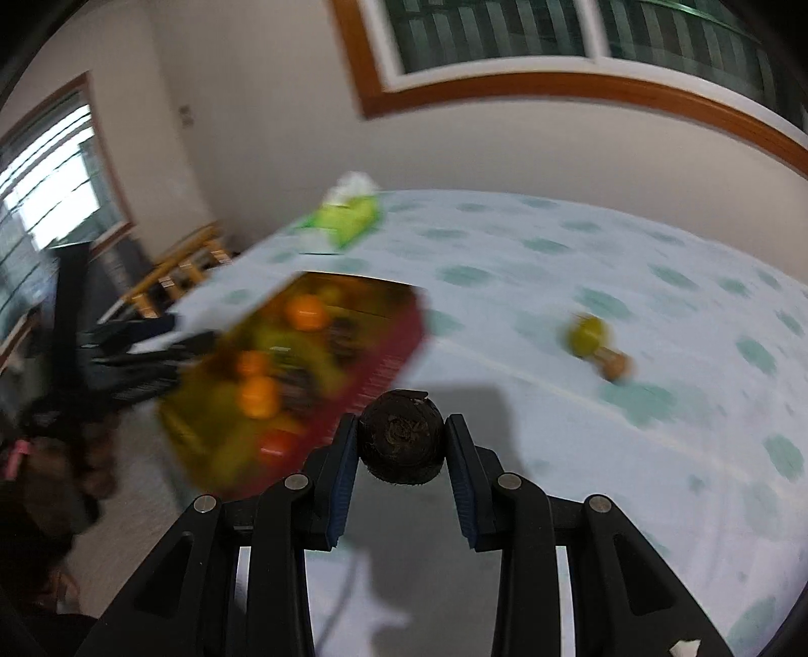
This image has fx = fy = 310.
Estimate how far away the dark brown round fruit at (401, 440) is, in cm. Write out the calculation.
Actual size ~ 3.5 cm
Edge pixels: (401, 389), (401, 484)
Size in the image = 484 - 389 = 95 px
Depth = focal length * actual size / size in the image = 310 * 3.5 / 95 = 11.4 cm
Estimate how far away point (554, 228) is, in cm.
41.2
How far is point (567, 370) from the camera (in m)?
0.226
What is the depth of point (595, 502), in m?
0.061
